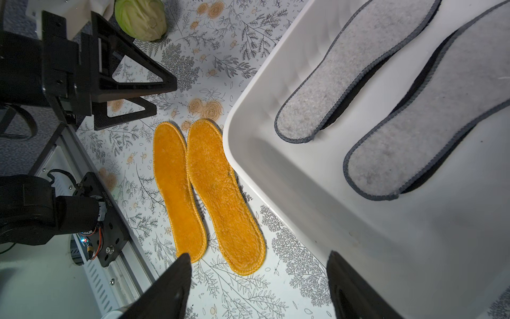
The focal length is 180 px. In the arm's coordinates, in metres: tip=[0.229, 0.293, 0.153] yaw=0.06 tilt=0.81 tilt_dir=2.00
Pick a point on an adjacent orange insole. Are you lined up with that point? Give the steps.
Adjacent orange insole: at (241, 243)
Going straight down, the gripper lands at: (298, 236)
Gap right in the picture ≈ -0.074 m
Gap up in the picture ≈ -0.011 m
Picture right, in the arm's axes = (cos(yaw), sin(yaw)) = (cos(0.06), sin(0.06)) = (0.998, 0.060)
Picture up, in the arm's axes = (-sin(yaw), cos(yaw)) = (-0.060, 0.998)
Move = gap right · picture right + gap up · picture up = -0.074 · (0.998, 0.060) + (-0.011) · (-0.060, 0.998) = (-0.073, -0.015) m
Goal = tip + move = (0.229, 0.293) + (-0.073, -0.015) = (0.156, 0.278) m
Length of the move = √((-0.073)² + (-0.015)²) = 0.075 m
Lined up (within 0.02 m)? 0.075 ≥ 0.02, so no
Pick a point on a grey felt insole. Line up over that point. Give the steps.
Grey felt insole: at (463, 92)
Going straight down, the gripper lands at: (298, 236)
Gap right in the picture ≈ 0.171 m
Gap up in the picture ≈ 0.133 m
Picture right, in the arm's axes = (cos(yaw), sin(yaw)) = (cos(0.06), sin(0.06)) = (0.998, 0.060)
Picture up, in the arm's axes = (-sin(yaw), cos(yaw)) = (-0.060, 0.998)
Move = gap right · picture right + gap up · picture up = 0.171 · (0.998, 0.060) + 0.133 · (-0.060, 0.998) = (0.163, 0.143) m
Goal = tip + move = (0.229, 0.293) + (0.163, 0.143) = (0.392, 0.436) m
Length of the move = √(0.163² + 0.143²) = 0.217 m
Lined up before moving (within 0.02 m)? 0.217 ≥ 0.02, so no
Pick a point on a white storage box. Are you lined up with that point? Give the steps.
White storage box: at (425, 244)
Going straight down, the gripper lands at: (298, 236)
Gap right in the picture ≈ 0.125 m
Gap up in the picture ≈ -0.002 m
Picture right, in the arm's axes = (cos(yaw), sin(yaw)) = (cos(0.06), sin(0.06)) = (0.998, 0.060)
Picture up, in the arm's axes = (-sin(yaw), cos(yaw)) = (-0.060, 0.998)
Move = gap right · picture right + gap up · picture up = 0.125 · (0.998, 0.060) + (-0.002) · (-0.060, 0.998) = (0.125, 0.006) m
Goal = tip + move = (0.229, 0.293) + (0.125, 0.006) = (0.354, 0.299) m
Length of the move = √(0.125² + 0.006²) = 0.125 m
Lined up (within 0.02 m)? 0.125 ≥ 0.02, so no
